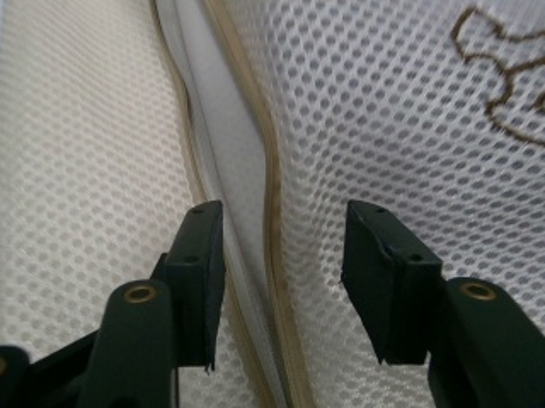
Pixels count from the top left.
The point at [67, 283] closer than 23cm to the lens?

yes

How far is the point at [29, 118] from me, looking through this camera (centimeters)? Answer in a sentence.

The point at [29, 118] lies at roughly 13.7cm from the camera.

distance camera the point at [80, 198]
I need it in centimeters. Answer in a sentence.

From where the picture was taken, the point at [80, 198] is about 13.0cm away.

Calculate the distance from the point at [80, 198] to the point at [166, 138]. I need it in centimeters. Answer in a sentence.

The real-world distance between the point at [80, 198] and the point at [166, 138] is approximately 4.0cm.

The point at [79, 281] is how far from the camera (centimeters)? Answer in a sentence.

As far as I can tell, the point at [79, 281] is 10.3cm from the camera.

